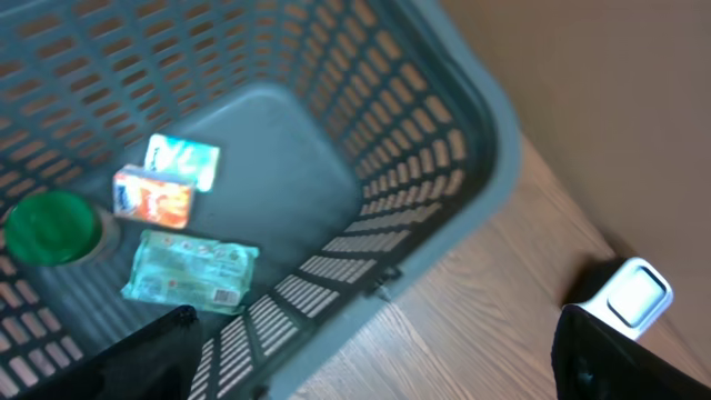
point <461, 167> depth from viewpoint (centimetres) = 30.0
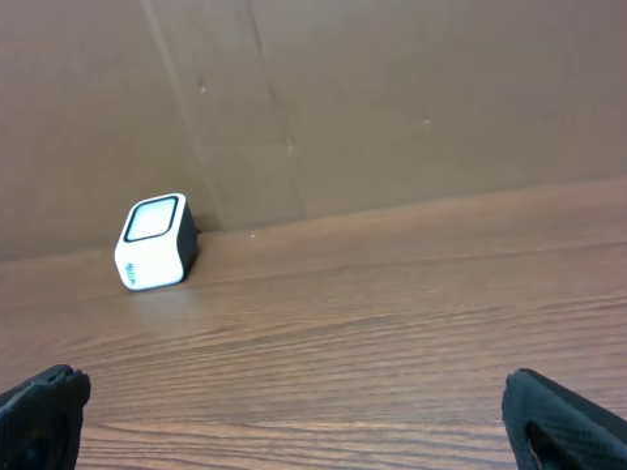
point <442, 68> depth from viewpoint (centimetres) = 52.9
